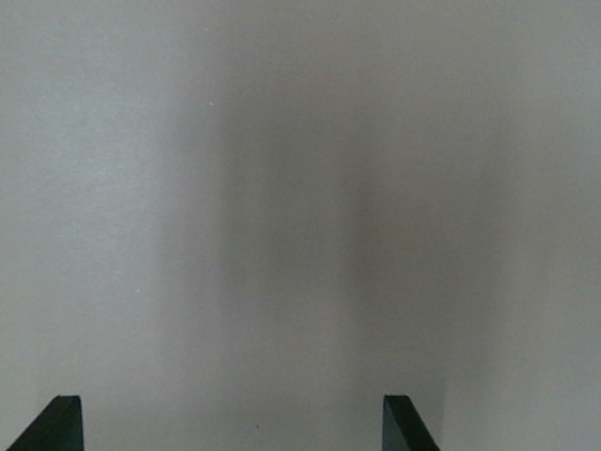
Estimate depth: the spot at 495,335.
approx. 0.454 m
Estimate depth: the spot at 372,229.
approx. 0.410 m
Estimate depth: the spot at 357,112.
approx. 0.391 m
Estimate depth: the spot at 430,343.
approx. 0.441 m
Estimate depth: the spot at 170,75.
approx. 0.354 m
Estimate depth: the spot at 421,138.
approx. 0.407 m
